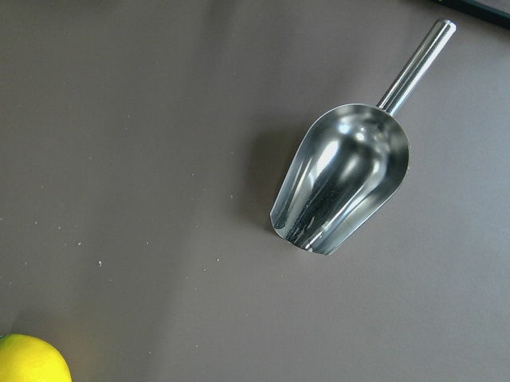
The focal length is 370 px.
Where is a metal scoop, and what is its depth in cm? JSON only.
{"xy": [349, 163], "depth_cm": 34.4}
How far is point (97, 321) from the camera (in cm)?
35.5
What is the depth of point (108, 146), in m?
0.354
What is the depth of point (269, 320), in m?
0.363
